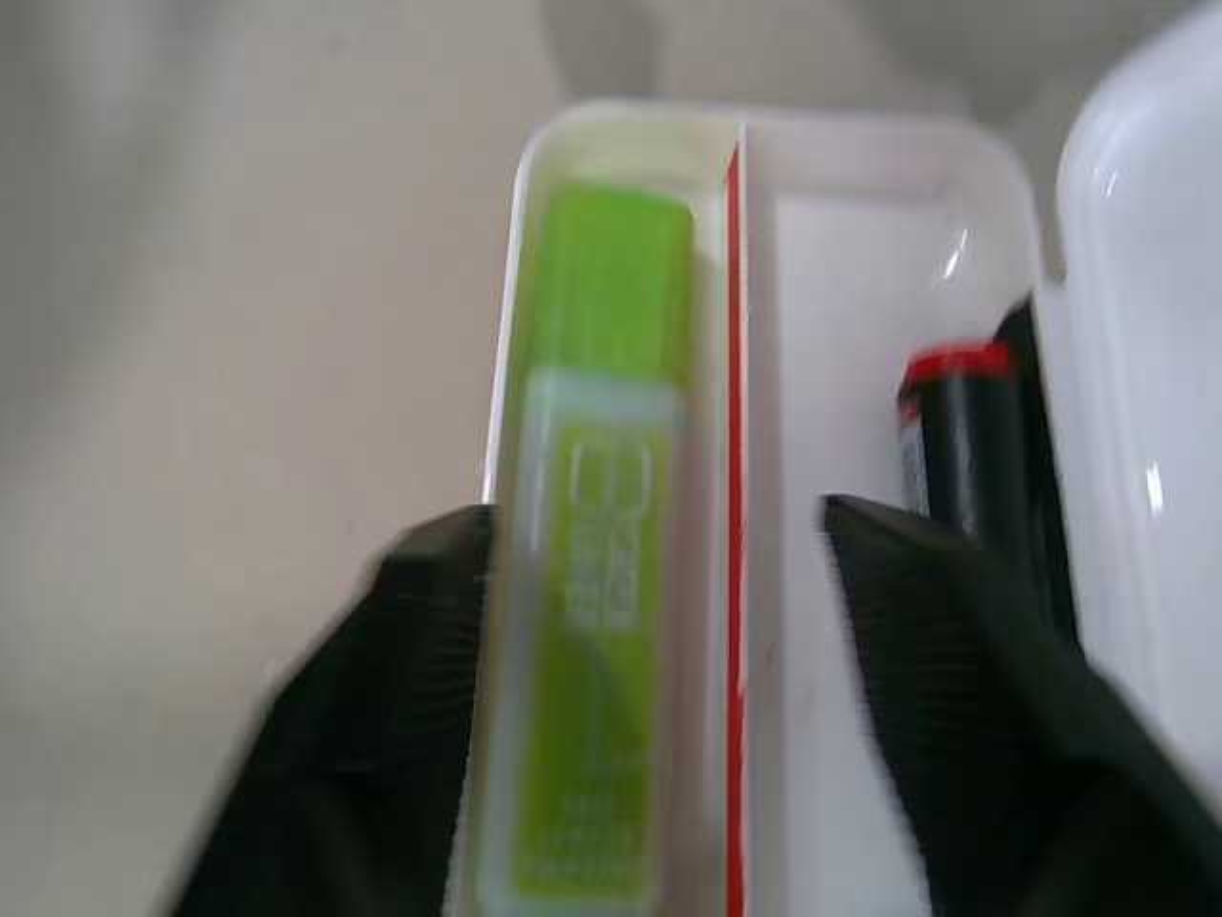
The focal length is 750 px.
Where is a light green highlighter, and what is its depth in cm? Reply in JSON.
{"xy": [569, 822], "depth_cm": 10.5}
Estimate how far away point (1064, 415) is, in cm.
12.6
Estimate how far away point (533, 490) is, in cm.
11.9
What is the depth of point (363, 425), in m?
0.14
